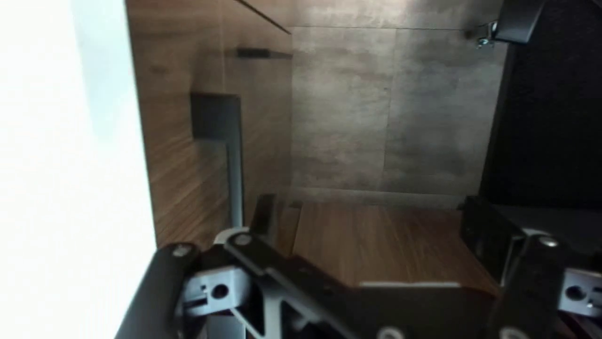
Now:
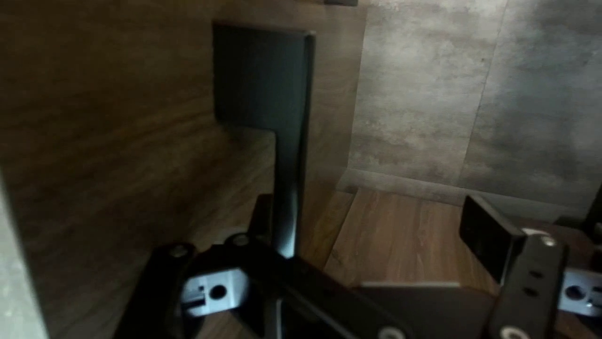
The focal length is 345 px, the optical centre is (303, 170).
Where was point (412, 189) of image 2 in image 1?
[346, 199]
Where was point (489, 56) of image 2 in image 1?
[389, 85]
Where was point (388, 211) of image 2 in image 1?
[330, 218]
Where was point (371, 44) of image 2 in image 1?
[298, 81]
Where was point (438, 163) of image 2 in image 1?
[363, 174]
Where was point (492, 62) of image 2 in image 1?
[391, 90]
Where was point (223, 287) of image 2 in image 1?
moved
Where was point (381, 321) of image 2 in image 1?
on the gripper
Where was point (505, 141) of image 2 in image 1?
[411, 150]
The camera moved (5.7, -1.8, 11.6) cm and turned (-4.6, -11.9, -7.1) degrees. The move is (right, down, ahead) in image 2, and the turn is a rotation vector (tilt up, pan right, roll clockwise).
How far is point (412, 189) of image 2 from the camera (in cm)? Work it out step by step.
In image 1: (346, 199)
Lens distortion: small
With the camera's turn undone = (346, 199) rotated by (4.6, 11.9, 7.1) degrees = (419, 182)
Shift in x = 419 - 412 = 7 px, too small to triangulate
Depth ≈ 91.8 cm
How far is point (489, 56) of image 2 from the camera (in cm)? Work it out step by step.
In image 1: (389, 85)
Lens distortion: small
With the camera's turn undone = (389, 85) rotated by (4.6, 11.9, 7.1) degrees = (487, 64)
Shift in y = 64 - 56 = 8 px, too small to triangulate
Depth ≈ 75.2 cm
